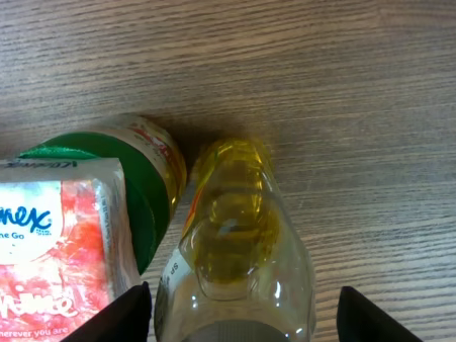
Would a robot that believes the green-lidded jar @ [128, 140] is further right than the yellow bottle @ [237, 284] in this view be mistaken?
yes
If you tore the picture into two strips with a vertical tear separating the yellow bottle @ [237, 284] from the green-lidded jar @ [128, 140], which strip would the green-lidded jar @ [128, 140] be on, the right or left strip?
left
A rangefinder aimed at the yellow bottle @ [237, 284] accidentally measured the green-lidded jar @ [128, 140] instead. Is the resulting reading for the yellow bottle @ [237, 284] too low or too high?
too high
